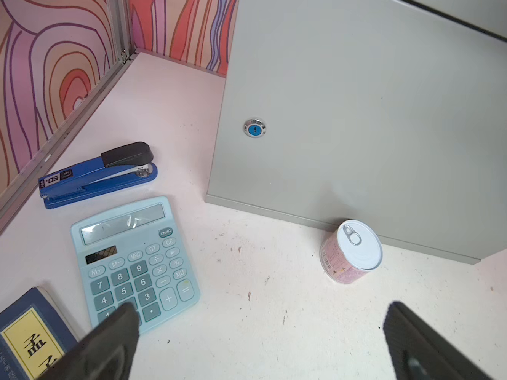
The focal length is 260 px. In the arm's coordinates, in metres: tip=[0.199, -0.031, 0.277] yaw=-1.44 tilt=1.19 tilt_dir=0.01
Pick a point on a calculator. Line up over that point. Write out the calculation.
Calculator: at (135, 260)
Spot straight below the gripper: (190, 378)
Error right in the picture ≈ -0.089 m
Error up in the picture ≈ 0.111 m
Picture right, in the arm's axes = (cos(yaw), sin(yaw)) = (cos(-1.44), sin(-1.44)) = (0.130, -0.991)
Picture up, in the arm's axes = (-sin(yaw), cos(yaw)) = (0.991, 0.130)
Move = error right × picture right + error up × picture up = -0.089 × (0.130, -0.991) + 0.111 × (0.991, 0.130) = (0.098, 0.103) m
Goal = tip + move = (0.199, -0.031) + (0.098, 0.103) = (0.297, 0.072) m
Length of the move = √(0.098² + 0.103²) = 0.142 m
Already lined up (within 0.02 m)? 0.142 ≥ 0.02, so no
